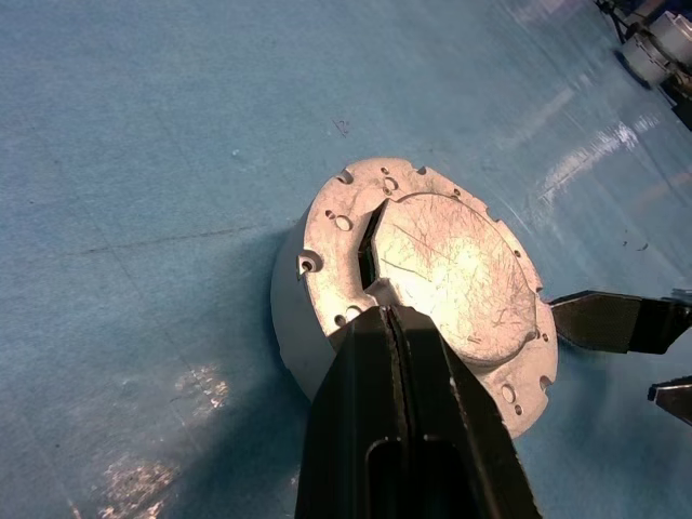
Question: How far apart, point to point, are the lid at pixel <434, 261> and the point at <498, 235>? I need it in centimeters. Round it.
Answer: 3

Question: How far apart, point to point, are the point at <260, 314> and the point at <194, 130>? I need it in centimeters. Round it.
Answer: 7

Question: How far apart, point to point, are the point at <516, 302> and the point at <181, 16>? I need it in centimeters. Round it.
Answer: 17

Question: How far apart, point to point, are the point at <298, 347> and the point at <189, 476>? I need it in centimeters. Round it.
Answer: 4

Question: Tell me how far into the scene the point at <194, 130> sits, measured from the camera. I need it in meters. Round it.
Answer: 0.15

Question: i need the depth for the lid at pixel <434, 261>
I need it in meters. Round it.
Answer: 0.12

